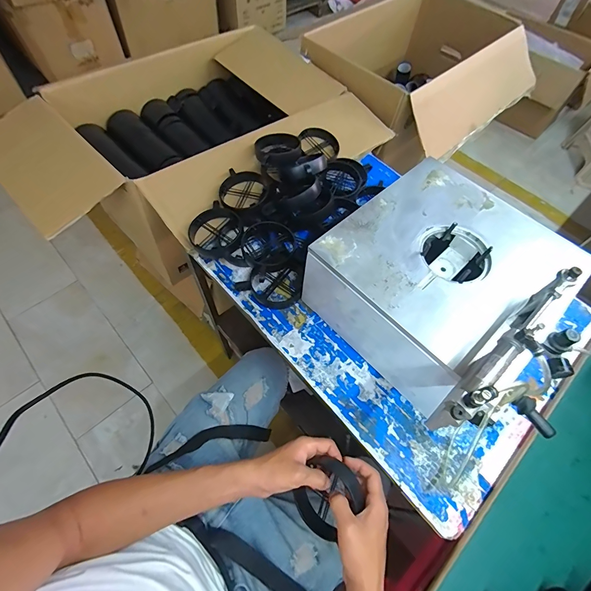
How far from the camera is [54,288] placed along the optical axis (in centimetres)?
135.8

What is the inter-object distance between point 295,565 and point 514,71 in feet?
4.588

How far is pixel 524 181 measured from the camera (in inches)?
73.18

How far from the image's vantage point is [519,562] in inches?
16.23

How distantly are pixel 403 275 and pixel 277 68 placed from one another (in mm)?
974

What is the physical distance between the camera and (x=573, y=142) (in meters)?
1.947

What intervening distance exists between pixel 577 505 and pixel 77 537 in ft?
2.064

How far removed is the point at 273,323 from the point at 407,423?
0.267 metres

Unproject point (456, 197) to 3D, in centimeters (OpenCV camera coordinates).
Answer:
(25.8, -15.6, 52.6)

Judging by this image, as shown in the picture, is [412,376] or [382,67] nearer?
[412,376]

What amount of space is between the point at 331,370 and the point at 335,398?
0.045 meters

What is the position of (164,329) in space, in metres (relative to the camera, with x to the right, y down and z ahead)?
(-0.507, 0.130, 1.269)

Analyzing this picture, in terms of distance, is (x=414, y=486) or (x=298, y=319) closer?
(x=414, y=486)

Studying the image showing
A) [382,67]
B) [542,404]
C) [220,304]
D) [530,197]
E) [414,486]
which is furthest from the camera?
[530,197]

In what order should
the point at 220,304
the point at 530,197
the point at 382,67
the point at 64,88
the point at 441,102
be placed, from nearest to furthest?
the point at 64,88 < the point at 441,102 < the point at 220,304 < the point at 382,67 < the point at 530,197

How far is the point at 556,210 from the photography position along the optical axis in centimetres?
174.3

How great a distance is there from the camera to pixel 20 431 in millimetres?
1077

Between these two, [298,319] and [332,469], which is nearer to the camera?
[332,469]

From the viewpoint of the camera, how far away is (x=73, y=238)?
4.657 feet

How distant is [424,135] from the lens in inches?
34.84

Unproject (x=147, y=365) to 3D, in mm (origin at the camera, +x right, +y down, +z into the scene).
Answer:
(-551, 261, 1224)

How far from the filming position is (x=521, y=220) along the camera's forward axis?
507mm

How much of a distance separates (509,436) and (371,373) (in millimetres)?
225
